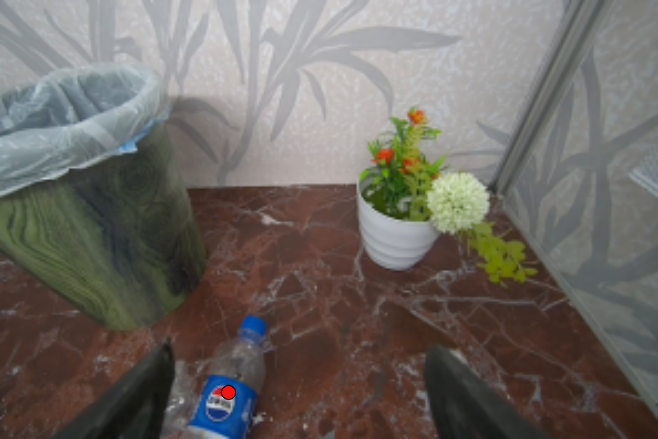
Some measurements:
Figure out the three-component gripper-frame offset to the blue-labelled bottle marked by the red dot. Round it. Left: 6cm, down: 18cm, forward: 9cm.
